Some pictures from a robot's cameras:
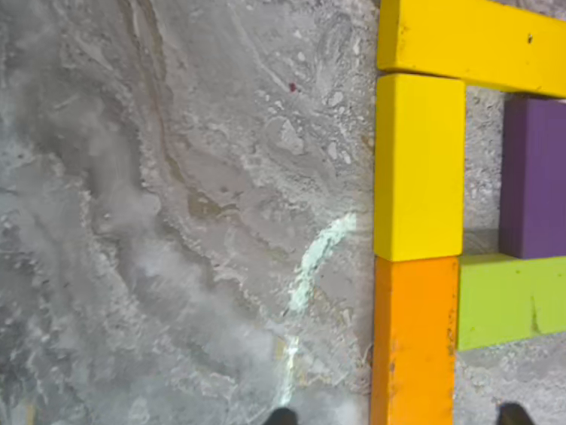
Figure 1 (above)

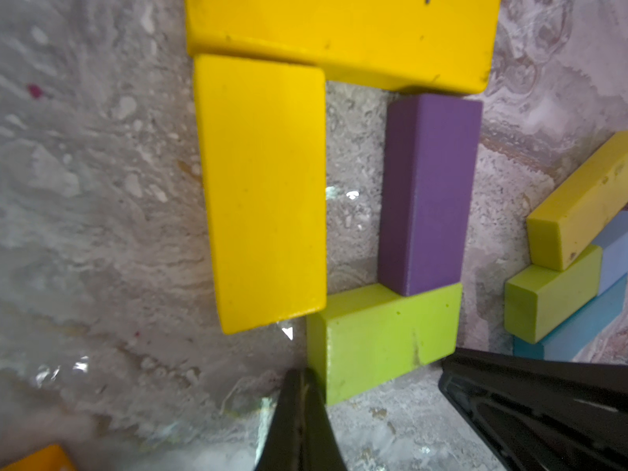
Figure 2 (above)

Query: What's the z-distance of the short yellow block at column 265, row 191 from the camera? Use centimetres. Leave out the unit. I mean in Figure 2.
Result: 6.3
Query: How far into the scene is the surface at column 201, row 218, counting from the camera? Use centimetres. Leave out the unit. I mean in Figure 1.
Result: 13.0
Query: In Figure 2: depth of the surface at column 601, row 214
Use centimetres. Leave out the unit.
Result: 14.6
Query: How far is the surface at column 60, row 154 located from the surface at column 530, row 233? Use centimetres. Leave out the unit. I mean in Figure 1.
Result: 13.1
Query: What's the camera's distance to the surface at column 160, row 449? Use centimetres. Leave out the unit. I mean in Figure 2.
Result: 8.0
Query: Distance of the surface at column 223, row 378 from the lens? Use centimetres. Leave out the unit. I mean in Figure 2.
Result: 8.5
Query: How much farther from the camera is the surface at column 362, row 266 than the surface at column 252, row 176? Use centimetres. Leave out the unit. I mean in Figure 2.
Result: 4.0
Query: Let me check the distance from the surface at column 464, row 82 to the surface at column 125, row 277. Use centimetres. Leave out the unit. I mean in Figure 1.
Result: 9.8
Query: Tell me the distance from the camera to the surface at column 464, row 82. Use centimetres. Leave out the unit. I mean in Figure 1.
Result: 13.5
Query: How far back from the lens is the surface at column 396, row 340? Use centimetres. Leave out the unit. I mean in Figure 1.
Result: 14.4
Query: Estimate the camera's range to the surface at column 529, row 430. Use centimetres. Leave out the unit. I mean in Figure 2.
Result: 10.4
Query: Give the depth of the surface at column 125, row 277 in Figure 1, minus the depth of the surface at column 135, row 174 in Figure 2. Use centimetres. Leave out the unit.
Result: 6.8
